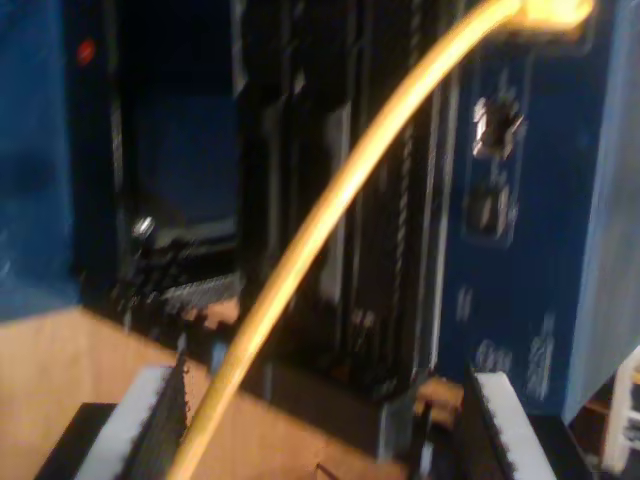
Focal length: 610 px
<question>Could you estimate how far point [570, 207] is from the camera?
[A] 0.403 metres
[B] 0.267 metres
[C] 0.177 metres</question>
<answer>[C]</answer>
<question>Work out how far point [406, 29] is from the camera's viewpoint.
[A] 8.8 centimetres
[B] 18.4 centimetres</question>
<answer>[B]</answer>
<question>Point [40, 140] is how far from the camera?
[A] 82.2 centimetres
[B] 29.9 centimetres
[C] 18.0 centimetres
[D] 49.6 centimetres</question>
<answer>[B]</answer>
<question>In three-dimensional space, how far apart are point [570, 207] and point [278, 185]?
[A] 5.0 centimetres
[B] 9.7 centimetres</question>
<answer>[B]</answer>
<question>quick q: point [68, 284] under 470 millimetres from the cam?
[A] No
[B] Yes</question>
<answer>[B]</answer>
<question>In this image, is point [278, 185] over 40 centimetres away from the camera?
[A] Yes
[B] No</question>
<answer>[B]</answer>
